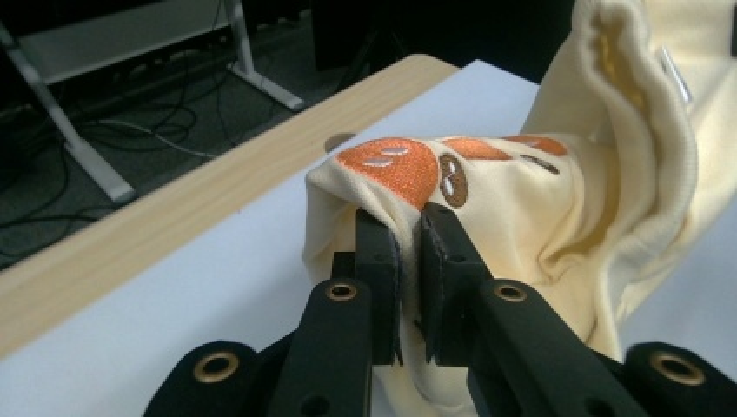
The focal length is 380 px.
Give me the range from the camera to point (115,106). [cm] Digits only.

157.9

What is the true 3D distance from point (214,320) to point (280,131)? [cm] Digits only.

24.6

Estimate the distance from the camera to point (138,164). [cm] Digits only.

139.4

